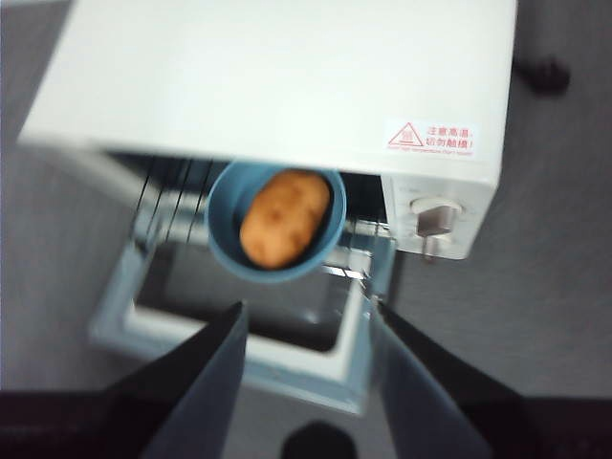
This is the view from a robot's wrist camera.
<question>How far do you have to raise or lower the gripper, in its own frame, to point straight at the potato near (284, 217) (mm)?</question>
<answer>44 mm down</answer>
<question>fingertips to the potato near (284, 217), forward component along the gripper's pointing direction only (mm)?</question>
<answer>209 mm</answer>
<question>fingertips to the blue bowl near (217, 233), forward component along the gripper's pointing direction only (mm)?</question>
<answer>223 mm</answer>
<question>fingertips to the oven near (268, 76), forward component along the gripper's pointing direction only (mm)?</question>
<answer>210 mm</answer>
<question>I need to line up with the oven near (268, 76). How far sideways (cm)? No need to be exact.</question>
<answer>3 cm left</answer>
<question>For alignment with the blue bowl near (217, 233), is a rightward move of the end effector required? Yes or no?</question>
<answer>no</answer>
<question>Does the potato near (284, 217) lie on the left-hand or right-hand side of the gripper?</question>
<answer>left</answer>
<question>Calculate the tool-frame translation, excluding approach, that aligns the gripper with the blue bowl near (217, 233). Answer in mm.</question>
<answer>81 mm left / 64 mm down</answer>
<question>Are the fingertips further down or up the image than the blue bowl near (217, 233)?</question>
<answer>down</answer>
